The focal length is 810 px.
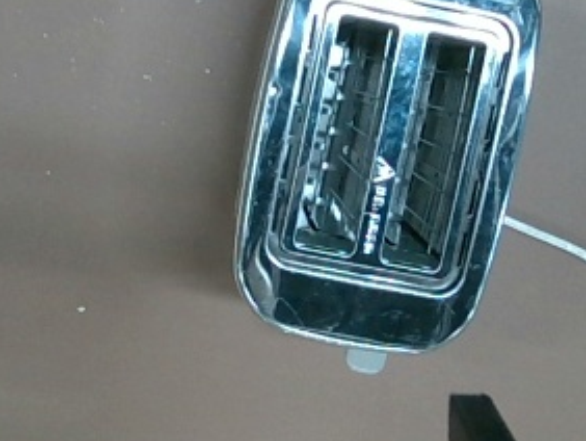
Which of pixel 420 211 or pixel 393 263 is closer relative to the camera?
pixel 393 263

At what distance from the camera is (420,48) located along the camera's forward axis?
457mm

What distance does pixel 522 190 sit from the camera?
665mm

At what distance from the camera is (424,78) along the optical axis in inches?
22.05

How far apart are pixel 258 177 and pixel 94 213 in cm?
22.7

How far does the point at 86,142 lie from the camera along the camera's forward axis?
63.3 cm

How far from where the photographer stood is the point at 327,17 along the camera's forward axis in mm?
448

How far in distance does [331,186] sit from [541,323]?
9.26 inches

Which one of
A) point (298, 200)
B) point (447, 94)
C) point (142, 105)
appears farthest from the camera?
point (142, 105)

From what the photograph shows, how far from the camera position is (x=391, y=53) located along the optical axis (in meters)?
0.468

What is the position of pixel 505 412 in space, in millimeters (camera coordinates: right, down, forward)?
(177, 158, 700)

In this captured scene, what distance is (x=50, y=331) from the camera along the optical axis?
2.168 ft

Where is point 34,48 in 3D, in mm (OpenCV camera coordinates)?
(-204, -135, 616)

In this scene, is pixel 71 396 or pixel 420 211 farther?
pixel 71 396

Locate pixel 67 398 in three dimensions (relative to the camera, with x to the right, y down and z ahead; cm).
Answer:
(-18.5, 14.3, 67.2)

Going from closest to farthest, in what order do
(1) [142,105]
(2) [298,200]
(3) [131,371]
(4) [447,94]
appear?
(2) [298,200], (4) [447,94], (1) [142,105], (3) [131,371]

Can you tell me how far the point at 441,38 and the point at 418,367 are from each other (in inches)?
12.59

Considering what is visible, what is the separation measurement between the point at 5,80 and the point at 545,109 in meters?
0.434

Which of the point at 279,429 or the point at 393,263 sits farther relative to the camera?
the point at 279,429

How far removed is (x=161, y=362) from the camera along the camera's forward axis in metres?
0.672

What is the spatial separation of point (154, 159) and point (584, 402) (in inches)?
16.19

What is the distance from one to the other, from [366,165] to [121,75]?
0.803 feet

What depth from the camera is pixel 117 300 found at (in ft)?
2.164
